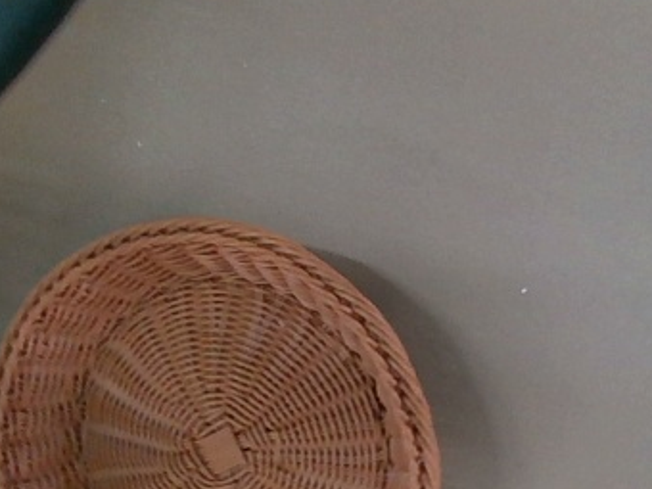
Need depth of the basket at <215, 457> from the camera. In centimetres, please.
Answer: Approx. 48 cm.
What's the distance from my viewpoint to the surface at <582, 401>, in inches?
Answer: Approx. 16 in.
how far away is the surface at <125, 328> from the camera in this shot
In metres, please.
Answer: Approx. 0.50 m.
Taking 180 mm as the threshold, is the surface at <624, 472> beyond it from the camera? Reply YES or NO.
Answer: YES.
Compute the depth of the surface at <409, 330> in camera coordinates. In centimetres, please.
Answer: Approx. 45 cm.
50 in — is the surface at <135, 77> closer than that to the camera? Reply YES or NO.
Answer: YES.
